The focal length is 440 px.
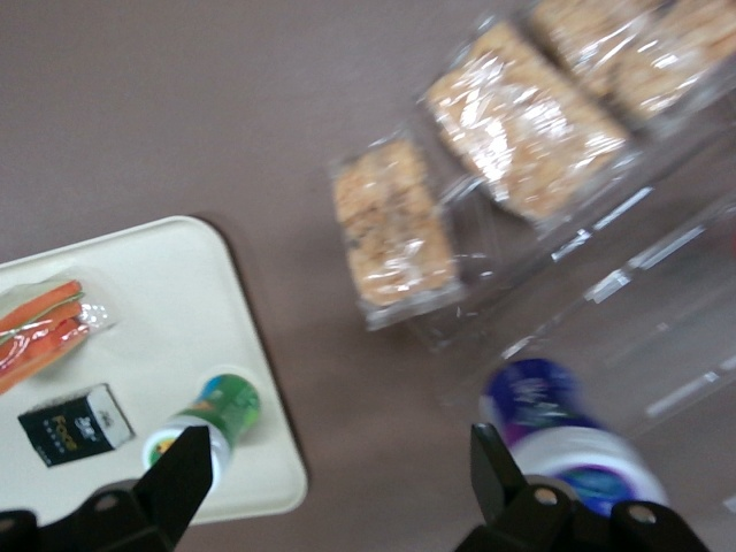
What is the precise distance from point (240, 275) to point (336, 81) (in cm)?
15.9

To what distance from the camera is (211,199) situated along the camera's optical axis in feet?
1.082

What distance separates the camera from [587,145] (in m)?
0.242

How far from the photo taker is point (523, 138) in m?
0.256

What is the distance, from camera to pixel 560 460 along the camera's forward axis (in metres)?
0.161

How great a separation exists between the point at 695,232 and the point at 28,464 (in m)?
0.594

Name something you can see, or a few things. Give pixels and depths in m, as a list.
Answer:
- blue-lidded bottle [552,431]: 0.173 m
- tray [161,288]: 0.352 m

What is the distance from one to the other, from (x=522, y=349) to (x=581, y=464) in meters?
0.176

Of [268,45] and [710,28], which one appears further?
[268,45]

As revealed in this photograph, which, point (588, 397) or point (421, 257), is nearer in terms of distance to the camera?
point (421, 257)

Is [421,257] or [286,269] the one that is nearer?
[421,257]

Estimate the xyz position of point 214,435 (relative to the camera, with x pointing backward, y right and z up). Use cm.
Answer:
(-29.7, -10.7, -10.7)

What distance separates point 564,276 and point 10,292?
1.397ft

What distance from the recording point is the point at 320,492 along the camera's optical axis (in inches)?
15.29

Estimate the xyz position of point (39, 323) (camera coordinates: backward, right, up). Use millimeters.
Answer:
(-333, -253, -36)

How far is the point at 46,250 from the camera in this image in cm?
35.7

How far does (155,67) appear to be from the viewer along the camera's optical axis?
30.9 centimetres

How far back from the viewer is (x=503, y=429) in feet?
0.654
